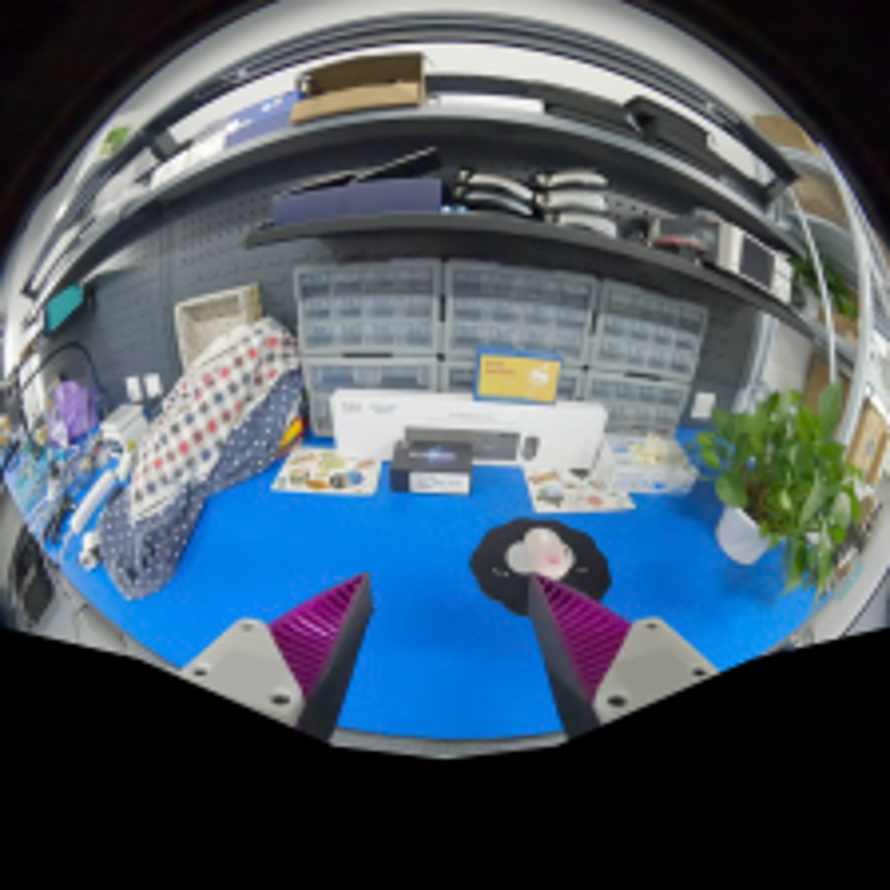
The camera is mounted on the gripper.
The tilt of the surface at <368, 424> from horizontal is 89 deg.
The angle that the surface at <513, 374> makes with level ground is 89 deg.
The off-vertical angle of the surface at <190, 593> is 90 deg.
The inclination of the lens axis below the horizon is 33 deg.
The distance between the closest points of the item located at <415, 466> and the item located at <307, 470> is 3.7 centimetres.
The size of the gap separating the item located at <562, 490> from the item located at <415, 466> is 11.0 centimetres.
